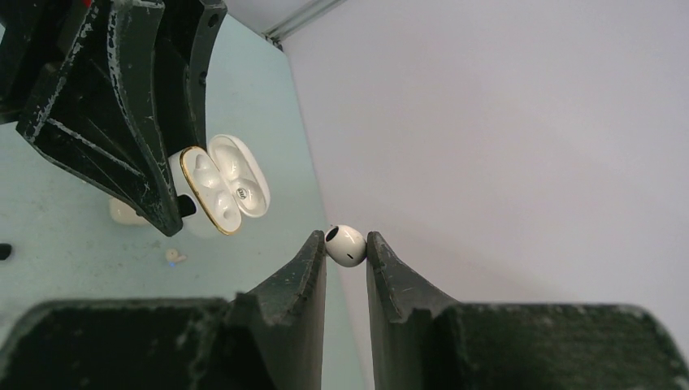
lens-to-surface at (581, 147) distance (millimetres): 612
lens-to-surface at (377, 48) distance (millimetres): 816
lens-to-surface at (413, 75) distance (millimetres): 769
lens-to-surface at (570, 300) distance (millimetres): 601
lens-to-surface at (393, 56) distance (millimetres): 795
lens-to-surface at (667, 210) distance (millimetres): 549
distance camera to the surface at (541, 176) (millimetres): 638
estimated 3D distance, the surface at (393, 56) to the surface at (667, 210) (millimetres): 583
